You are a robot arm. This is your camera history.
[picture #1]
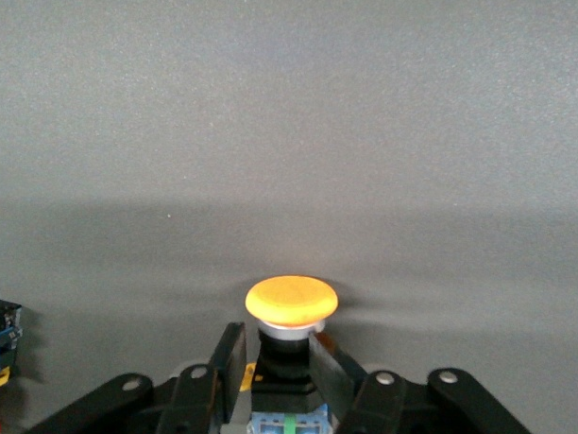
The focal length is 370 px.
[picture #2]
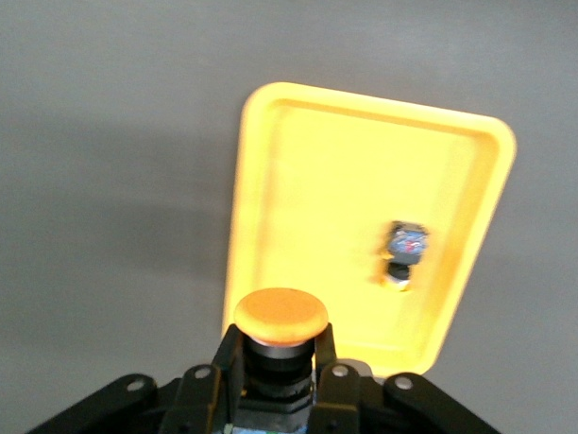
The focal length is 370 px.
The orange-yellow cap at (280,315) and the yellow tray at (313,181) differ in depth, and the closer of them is the orange-yellow cap.
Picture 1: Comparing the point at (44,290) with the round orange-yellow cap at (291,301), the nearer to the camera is the round orange-yellow cap at (291,301).
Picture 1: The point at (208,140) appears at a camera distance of 16.8 centimeters.
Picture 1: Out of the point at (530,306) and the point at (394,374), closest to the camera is the point at (394,374).
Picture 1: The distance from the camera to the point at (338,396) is 10.4 centimeters.
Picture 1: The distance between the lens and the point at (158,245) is 17.9 centimeters.
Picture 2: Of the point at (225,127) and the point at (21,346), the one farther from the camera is the point at (21,346).
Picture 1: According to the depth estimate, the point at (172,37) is 16.2 centimeters from the camera.
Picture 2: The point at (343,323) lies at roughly 46.6 centimeters from the camera.
